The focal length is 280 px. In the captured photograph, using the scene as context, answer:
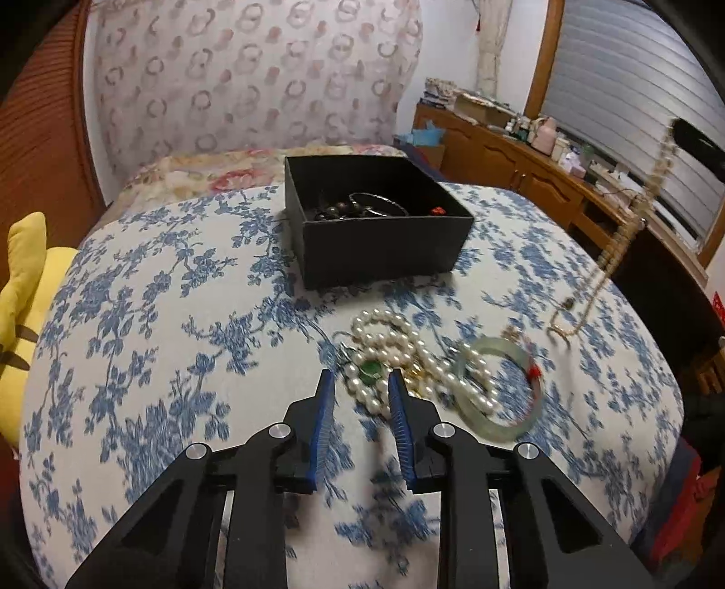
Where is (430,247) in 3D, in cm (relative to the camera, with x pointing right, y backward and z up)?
(5.1, -20.0, 4.6)

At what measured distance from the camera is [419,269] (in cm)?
21.6

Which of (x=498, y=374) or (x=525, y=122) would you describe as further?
(x=525, y=122)

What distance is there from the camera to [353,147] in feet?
4.097

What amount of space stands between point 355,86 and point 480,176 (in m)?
1.096

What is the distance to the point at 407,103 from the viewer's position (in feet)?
5.774

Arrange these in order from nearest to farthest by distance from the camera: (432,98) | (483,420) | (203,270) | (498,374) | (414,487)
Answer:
(414,487)
(483,420)
(498,374)
(203,270)
(432,98)

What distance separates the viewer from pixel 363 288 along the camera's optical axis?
20.6 cm

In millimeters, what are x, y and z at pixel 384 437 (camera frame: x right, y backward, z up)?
(12, -135, -68)

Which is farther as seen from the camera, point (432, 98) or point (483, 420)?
point (432, 98)

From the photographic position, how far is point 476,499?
5.0 centimetres

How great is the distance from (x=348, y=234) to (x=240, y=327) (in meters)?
0.091

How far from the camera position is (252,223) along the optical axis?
0.806 feet

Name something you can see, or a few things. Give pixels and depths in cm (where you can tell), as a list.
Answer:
- beaded necklace (625, 236)
- pale jade bangle (503, 389)
- blue floral bedspread (158, 317): 16.1 cm
- wooden dresser (520, 153): 115.6 cm
- black jewelry box (375, 217)
- yellow plush toy (22, 317)

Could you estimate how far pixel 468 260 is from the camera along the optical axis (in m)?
0.250

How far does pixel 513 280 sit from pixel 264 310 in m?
0.222

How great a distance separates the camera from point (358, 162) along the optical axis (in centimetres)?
25.2

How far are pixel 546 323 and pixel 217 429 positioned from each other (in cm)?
26.1
